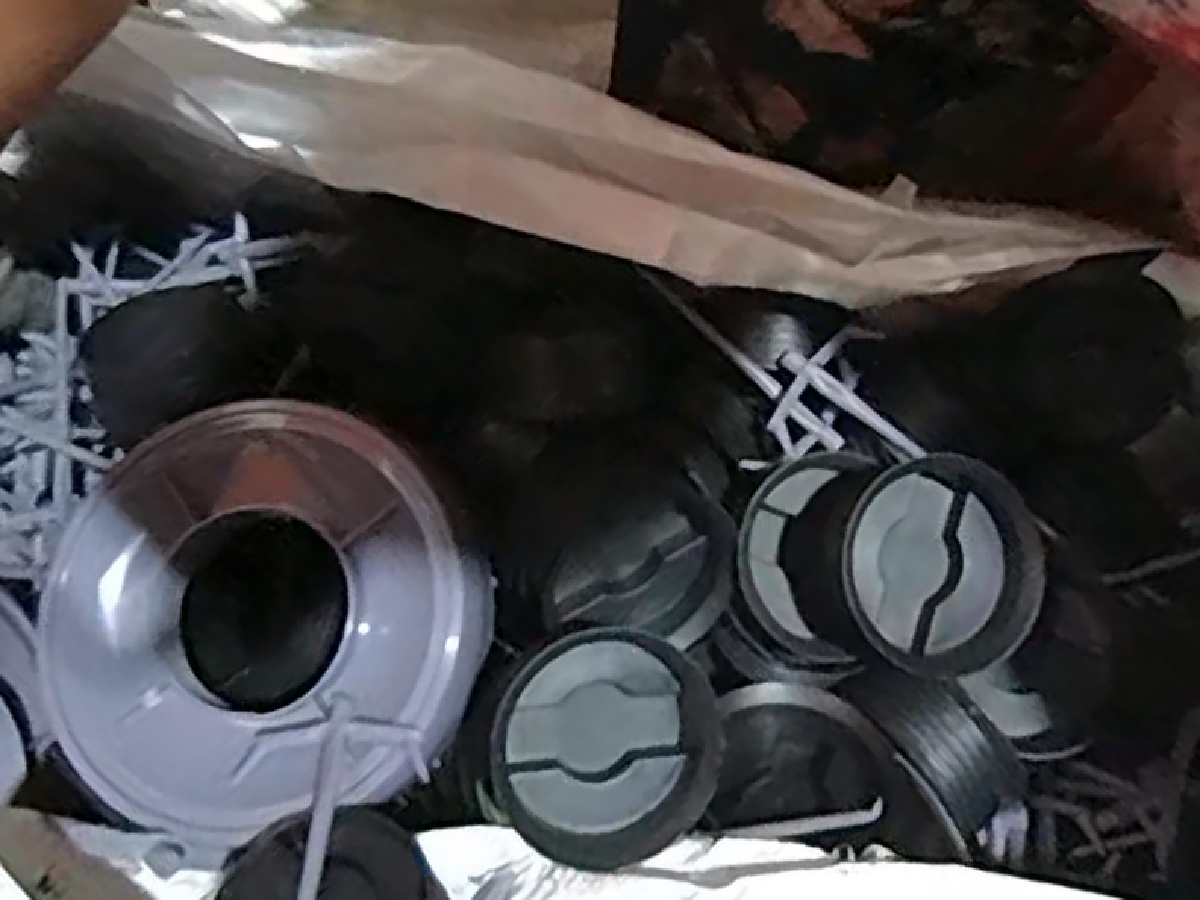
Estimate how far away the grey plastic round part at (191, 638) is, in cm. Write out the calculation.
Opposite edges: (35, 627), (494, 627)
Actual size ≈ 16.5 cm
Size in pixels = 494 - 35 = 459 px
Focal length ≈ 1070 px
Depth = focal length × actual size / size in pixels = 1070 × 16.5 / 459 = 38.5 cm
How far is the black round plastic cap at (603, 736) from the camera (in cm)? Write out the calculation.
Opposite edges: (603, 628), (603, 873)
Actual size ≈ 8.4 cm
Size in pixels = 873 - 628 = 245 px
Depth = focal length × actual size / size in pixels = 1070 × 8.4 / 245 = 36.7 cm
